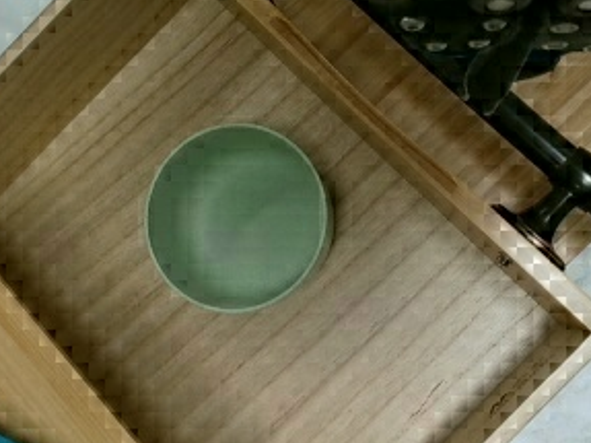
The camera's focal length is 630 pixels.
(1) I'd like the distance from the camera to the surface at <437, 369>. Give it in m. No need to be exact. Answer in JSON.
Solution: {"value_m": 0.39}
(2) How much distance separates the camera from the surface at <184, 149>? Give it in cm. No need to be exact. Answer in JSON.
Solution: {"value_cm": 38}
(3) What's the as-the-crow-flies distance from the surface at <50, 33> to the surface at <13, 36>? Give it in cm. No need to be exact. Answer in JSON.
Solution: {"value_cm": 11}
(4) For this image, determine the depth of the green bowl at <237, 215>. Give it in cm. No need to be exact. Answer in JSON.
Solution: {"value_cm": 42}
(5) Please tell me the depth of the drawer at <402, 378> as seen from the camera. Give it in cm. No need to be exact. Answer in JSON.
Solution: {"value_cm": 40}
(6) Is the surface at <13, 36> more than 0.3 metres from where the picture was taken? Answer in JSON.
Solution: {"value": true}
